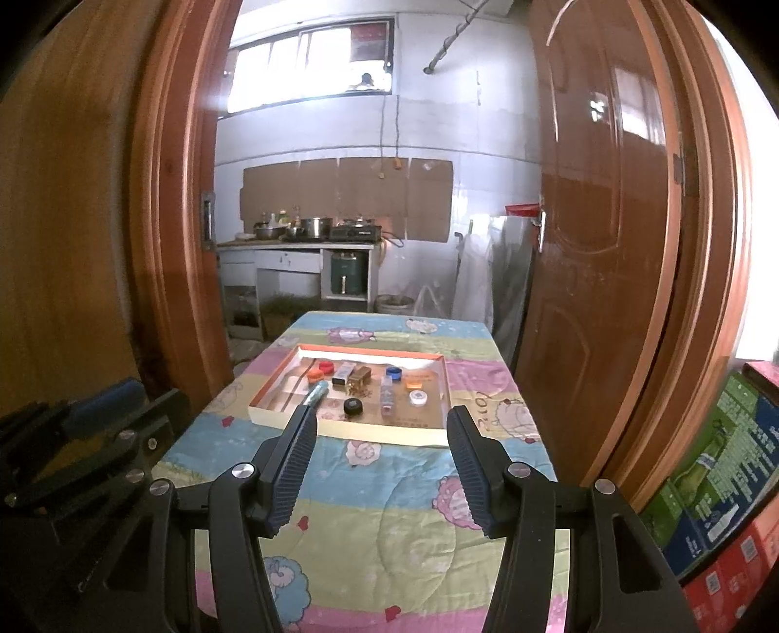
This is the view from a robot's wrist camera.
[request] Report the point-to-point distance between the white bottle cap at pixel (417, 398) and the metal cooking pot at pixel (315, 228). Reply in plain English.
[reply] roughly 173.0cm
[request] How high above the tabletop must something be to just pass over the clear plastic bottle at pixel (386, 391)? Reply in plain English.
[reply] Its top is 2.4cm up.
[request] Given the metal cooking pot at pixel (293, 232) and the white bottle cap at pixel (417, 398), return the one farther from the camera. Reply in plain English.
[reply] The metal cooking pot sits farther back.
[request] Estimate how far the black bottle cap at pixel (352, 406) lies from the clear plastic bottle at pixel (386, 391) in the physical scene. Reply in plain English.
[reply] approx 6.3cm
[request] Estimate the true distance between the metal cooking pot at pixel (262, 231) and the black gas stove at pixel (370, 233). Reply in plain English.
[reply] That's roughly 81.6cm.
